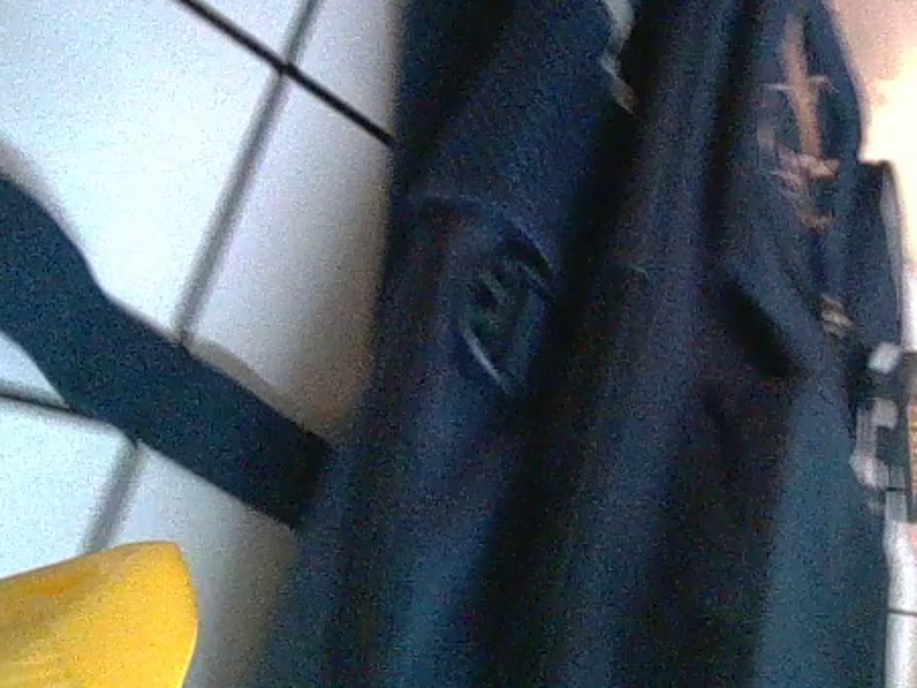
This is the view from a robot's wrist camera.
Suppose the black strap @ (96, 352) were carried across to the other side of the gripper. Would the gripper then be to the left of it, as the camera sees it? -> yes
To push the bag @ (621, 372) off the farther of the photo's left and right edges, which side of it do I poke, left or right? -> right
